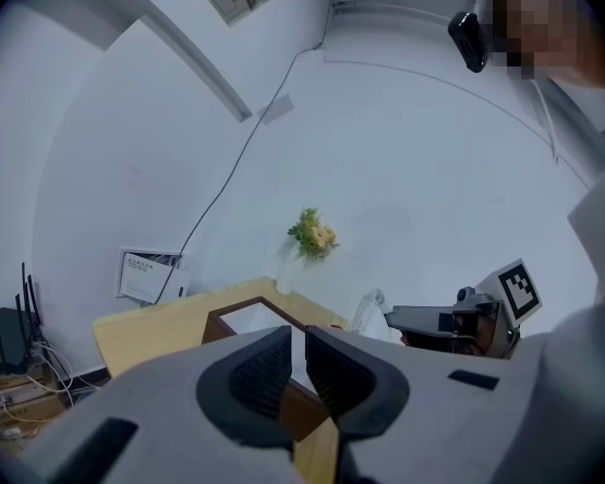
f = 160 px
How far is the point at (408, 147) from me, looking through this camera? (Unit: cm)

The depth is 58.1 cm.

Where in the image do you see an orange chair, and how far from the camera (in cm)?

No orange chair in view, so I can't say.

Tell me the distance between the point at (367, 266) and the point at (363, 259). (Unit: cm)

approx 3.0 cm

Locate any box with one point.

(234, 318)

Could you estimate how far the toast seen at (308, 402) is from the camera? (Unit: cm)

I can't tell, because I don't see any toast.

